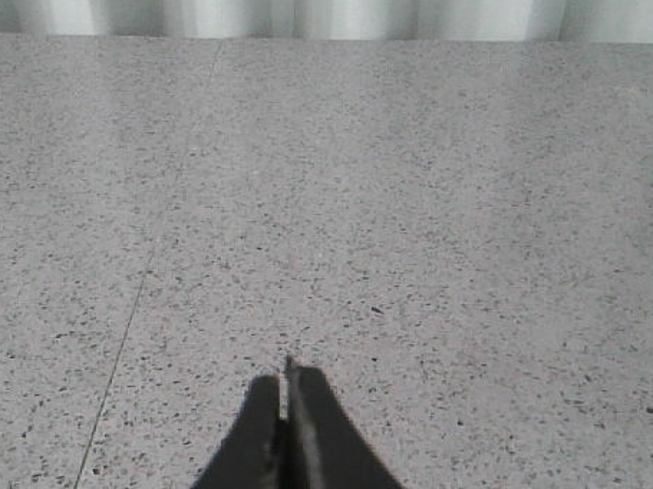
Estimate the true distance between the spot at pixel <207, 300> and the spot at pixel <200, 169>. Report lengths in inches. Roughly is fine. 5 inches.
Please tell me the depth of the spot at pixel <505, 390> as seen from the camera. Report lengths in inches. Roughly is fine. 13 inches.
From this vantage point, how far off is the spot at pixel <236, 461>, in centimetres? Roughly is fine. 9 centimetres.
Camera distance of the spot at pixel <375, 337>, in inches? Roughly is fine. 14 inches.
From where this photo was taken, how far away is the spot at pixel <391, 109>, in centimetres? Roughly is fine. 54 centimetres.
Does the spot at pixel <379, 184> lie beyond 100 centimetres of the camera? No.
